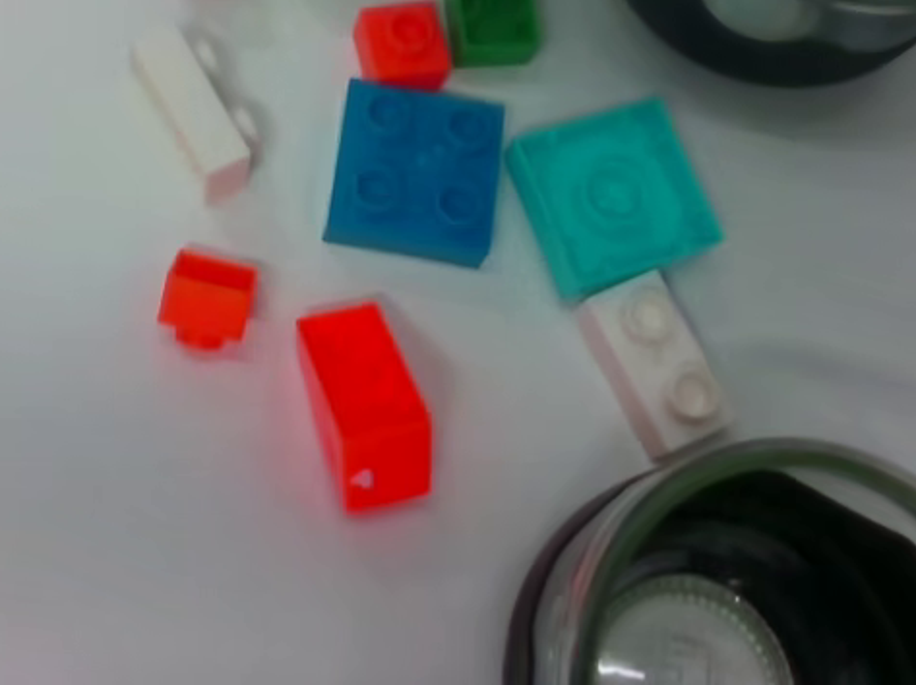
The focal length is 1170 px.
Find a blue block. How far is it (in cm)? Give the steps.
Position in the image: (419, 167)
Opposite edges: (405, 252), (432, 93)
Span in the image = sqrt((432 - 405)^2 + (252 - 93)^2) = 161 px
True span ≈ 3.2 cm
Distance from the camera = focal length * true span / span in the image = 1170 * 3.2 / 161 = 23.3 cm
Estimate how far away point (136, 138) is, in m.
0.228
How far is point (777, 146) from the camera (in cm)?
24.3
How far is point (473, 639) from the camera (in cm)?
20.6
